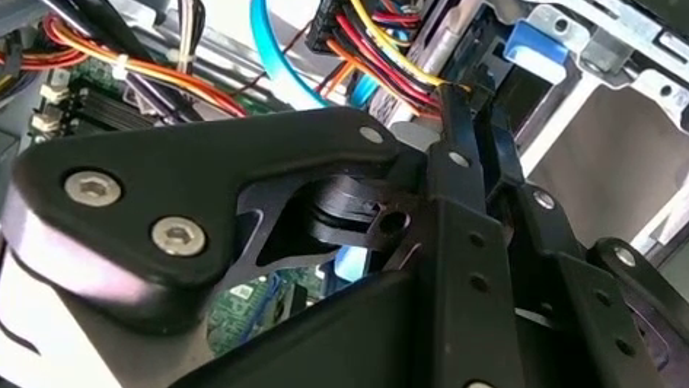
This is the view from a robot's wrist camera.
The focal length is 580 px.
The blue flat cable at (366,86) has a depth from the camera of 9.6 inches.
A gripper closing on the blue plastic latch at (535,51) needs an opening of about 0.4 inches.
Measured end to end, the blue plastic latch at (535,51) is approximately 0.6 inches.
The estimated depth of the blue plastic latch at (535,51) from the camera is 5.8 inches.
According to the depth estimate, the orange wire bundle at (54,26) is 8.6 inches from the camera.
